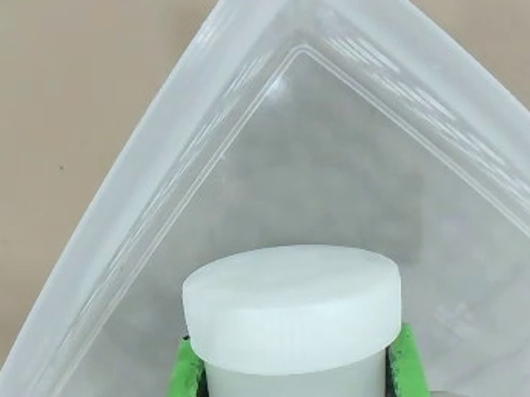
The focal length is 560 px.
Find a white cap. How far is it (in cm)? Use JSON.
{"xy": [308, 306], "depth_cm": 11.1}
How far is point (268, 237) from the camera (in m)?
0.159
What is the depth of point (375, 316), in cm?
11.6
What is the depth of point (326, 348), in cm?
11.3
